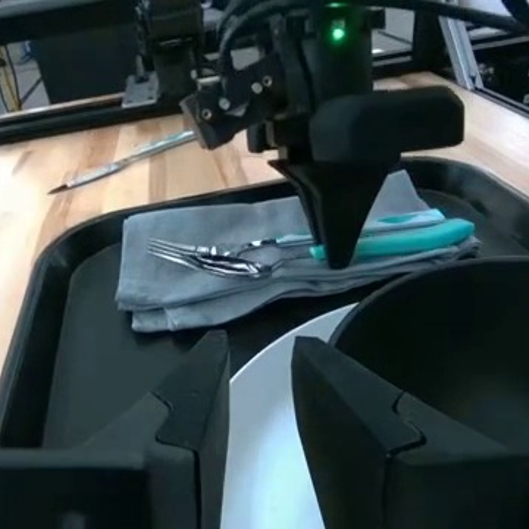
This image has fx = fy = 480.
### Is it a move to the right to line the TCP up with the grey folded cloth at (182, 279)?
no

### How far in front of the tool tip does the grey folded cloth at (182, 279) sit along the tool axis, ignoring sideways offset? Use millimeters.
roughly 201 mm

